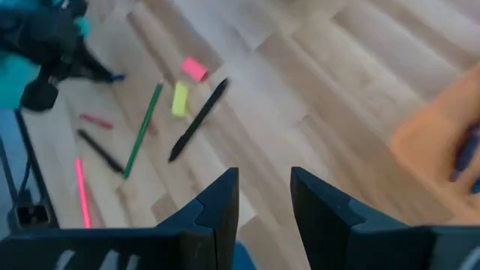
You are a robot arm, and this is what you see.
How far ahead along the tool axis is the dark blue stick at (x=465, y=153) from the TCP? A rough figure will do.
4 inches
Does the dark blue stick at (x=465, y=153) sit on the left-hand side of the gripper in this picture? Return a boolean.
false
